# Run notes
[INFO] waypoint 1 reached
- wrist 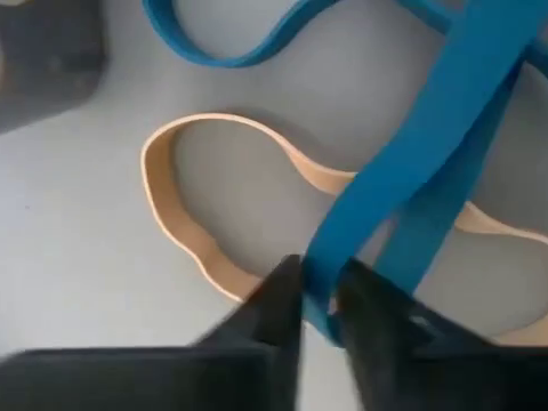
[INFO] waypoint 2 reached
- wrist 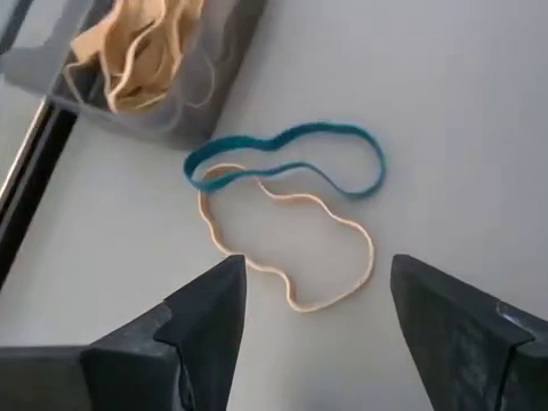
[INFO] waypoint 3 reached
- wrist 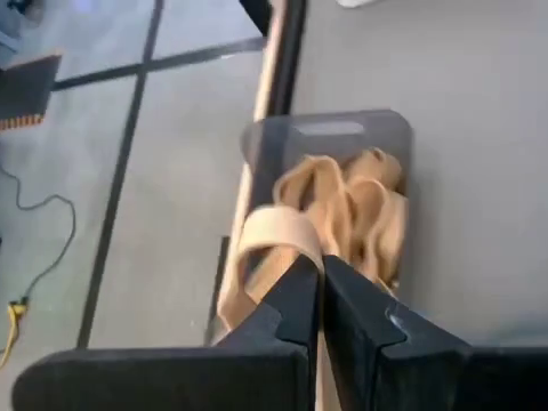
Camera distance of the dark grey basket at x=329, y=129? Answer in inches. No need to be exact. 11
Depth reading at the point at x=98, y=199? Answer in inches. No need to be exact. 71
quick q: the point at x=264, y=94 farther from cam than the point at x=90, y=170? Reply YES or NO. NO
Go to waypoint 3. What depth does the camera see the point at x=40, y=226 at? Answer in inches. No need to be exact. 78
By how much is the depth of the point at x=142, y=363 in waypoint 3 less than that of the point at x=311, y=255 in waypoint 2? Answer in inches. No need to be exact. 9
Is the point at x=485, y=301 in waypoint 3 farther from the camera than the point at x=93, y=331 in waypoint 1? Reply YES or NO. YES
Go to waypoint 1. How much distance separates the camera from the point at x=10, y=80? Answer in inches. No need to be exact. 4
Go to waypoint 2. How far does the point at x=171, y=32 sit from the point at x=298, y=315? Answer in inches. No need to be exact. 9
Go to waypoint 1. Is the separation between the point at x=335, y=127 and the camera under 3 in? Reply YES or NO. NO
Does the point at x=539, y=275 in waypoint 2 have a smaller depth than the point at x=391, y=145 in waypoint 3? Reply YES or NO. YES
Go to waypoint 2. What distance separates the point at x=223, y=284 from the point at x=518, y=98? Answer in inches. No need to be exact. 11
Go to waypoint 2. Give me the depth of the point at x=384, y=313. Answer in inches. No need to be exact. 10
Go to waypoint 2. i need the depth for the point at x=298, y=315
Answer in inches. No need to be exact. 10
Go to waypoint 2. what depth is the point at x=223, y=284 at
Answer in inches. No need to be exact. 3
